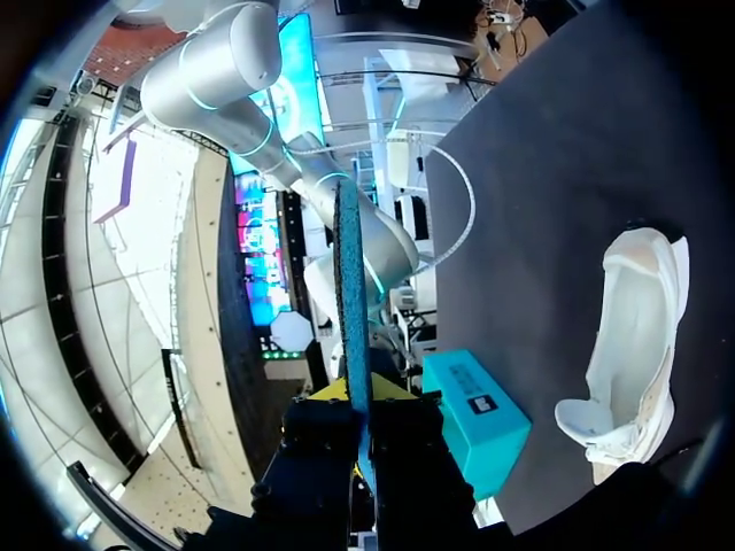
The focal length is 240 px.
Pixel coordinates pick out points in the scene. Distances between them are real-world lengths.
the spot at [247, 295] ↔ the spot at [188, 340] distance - 6.7 ft.
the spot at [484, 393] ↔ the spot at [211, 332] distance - 17.1 ft.
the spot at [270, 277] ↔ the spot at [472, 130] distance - 19.7 ft.
